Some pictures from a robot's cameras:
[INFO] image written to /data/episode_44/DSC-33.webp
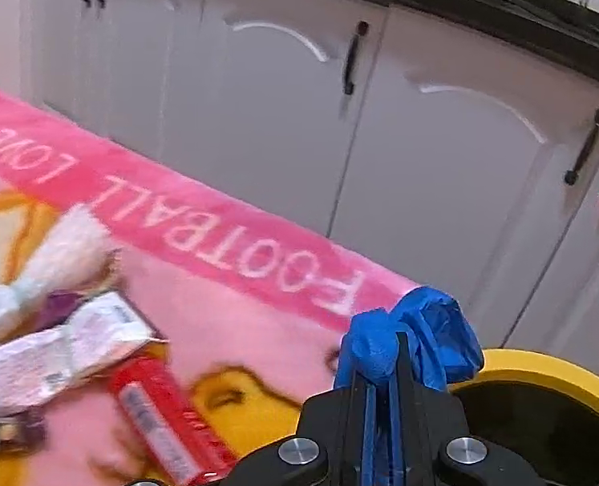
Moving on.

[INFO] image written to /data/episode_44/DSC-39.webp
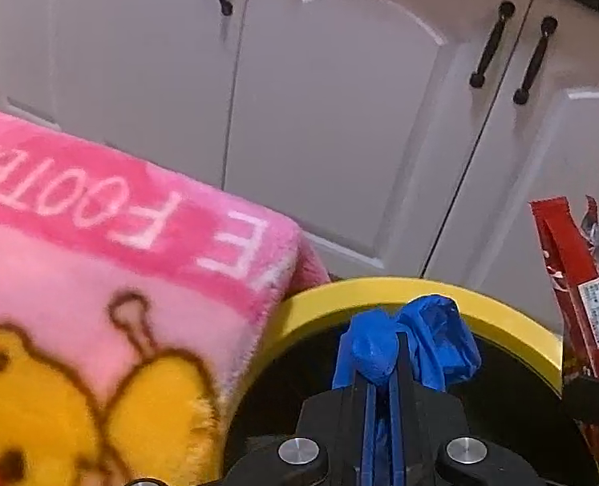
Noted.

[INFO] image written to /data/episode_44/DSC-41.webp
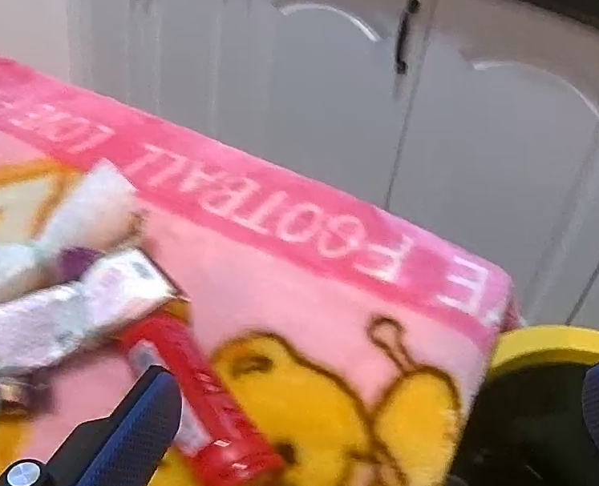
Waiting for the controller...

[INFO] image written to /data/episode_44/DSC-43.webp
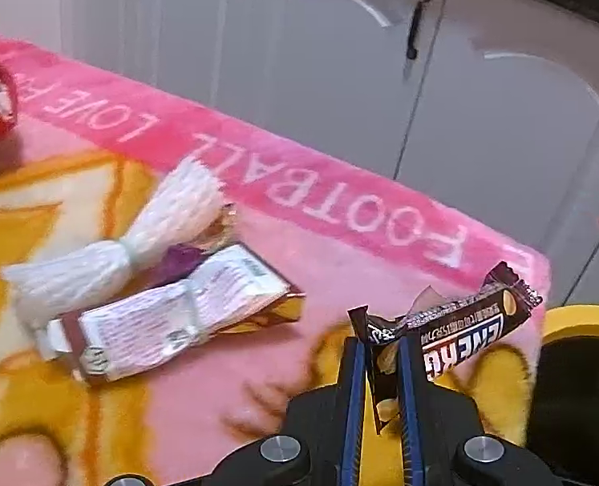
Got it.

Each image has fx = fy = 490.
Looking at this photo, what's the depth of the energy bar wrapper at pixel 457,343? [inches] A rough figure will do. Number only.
5
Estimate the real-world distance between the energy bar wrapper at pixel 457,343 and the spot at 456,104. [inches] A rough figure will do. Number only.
28
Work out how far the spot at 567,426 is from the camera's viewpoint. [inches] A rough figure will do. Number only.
17
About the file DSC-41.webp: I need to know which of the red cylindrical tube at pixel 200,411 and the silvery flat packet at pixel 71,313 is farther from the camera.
silvery flat packet
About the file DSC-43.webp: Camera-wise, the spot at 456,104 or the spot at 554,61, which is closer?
spot at 554,61
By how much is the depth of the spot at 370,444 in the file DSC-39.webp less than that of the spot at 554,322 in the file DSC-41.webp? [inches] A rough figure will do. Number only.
27
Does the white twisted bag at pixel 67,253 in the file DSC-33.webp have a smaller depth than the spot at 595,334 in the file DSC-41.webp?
yes
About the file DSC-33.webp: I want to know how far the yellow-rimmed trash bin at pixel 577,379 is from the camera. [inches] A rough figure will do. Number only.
14
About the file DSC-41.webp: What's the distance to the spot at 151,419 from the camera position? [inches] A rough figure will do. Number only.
4
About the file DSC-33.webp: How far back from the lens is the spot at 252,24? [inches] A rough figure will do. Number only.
34
